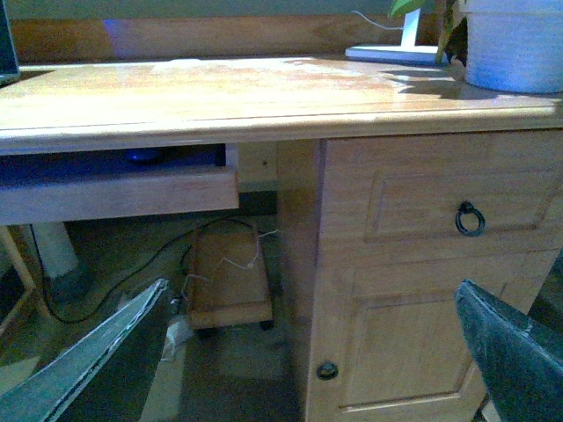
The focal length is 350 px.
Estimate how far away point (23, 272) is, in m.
1.119
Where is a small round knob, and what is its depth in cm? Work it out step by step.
Location: (326, 371)
Opposite edges: (316, 371), (338, 371)
Size in the image = 338 - 316 = 22 px
Real size ≈ 4.2 cm
Distance from the camera = focal length · real size / size in the image = 350 · 4.2 / 22 = 66.8 cm
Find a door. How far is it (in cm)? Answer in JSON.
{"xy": [396, 351], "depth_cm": 63.6}
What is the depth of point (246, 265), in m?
1.306
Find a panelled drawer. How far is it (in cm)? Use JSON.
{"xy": [423, 201], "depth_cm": 45.4}
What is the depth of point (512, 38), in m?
0.432
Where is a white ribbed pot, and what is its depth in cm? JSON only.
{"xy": [515, 45], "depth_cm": 43.4}
